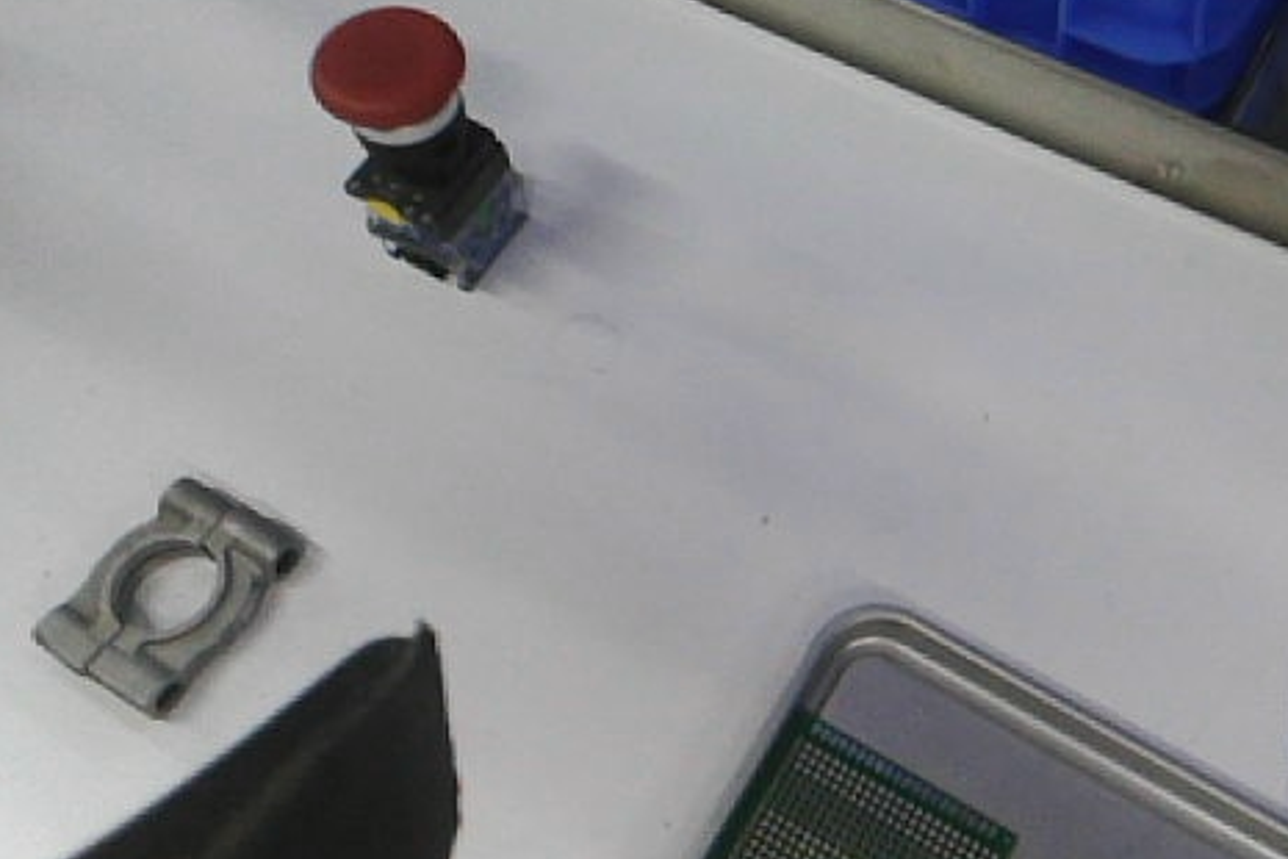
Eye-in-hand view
In the picture, if the red push-button at 386,73 slid a little to the left, would the sideways gap between the red push-button at 386,73 and the grey metal clamp widen? no
If the grey metal clamp and the red push-button at 386,73 swapped places, which one would move leftward in the picture, the red push-button at 386,73 or the grey metal clamp? the red push-button
Rotating the picture 90 degrees counterclockwise, which would sit farther right, the red push-button at 386,73 or the grey metal clamp? the grey metal clamp
